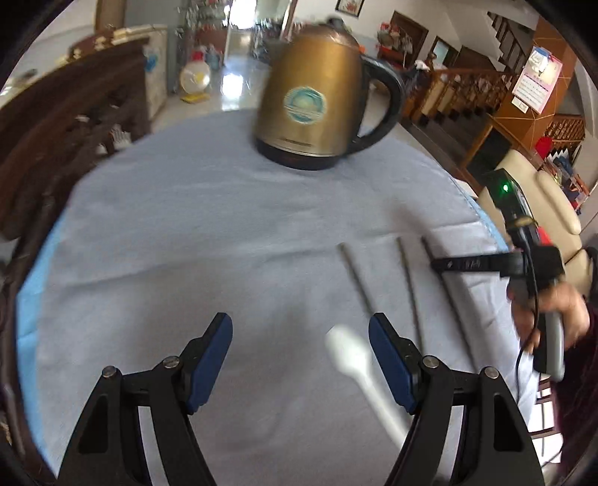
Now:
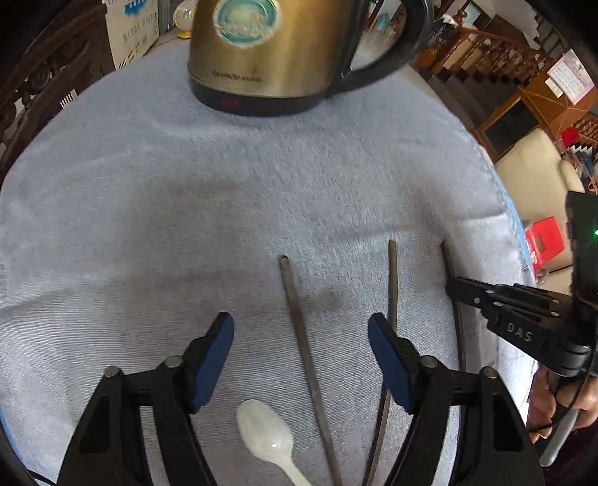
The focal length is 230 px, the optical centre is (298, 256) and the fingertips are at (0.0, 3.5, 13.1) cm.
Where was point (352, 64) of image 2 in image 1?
[359, 133]
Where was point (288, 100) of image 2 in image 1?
[324, 158]
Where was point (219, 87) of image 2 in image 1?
[283, 148]
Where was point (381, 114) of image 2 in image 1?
[381, 164]
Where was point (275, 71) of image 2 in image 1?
[319, 140]
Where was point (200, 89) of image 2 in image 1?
[267, 148]
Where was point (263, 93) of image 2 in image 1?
[311, 153]
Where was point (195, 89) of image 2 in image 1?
[261, 147]
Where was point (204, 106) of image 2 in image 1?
[269, 160]
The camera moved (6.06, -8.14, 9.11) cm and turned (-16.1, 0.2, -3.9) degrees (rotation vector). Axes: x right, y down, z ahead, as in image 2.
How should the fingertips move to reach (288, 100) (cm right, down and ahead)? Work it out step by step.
Match in image 1: (324, 158)
Lens distortion: too large to triangulate
Depth ≈ 17.4 cm
Right of the camera ≈ -0.9 cm
Down from the camera ≈ -14.3 cm
Offset = (right, down, depth) − fingertips = (-0.9, -14.3, 17.4) − (0.0, 3.5, 13.1) = (-0.9, -17.8, 4.3) cm
Between the fingers? no
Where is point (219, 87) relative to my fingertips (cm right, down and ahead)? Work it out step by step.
Match in image 1: (283, 148)
Lens distortion: too large to triangulate
Depth ≈ 15.2 cm
Right of the camera ≈ -7.0 cm
Down from the camera ≈ -14.8 cm
Offset = (right, down, depth) − fingertips = (-7.0, -14.8, 15.2) − (0.0, 3.5, 13.1) = (-7.0, -18.3, 2.1) cm
Between the fingers? no
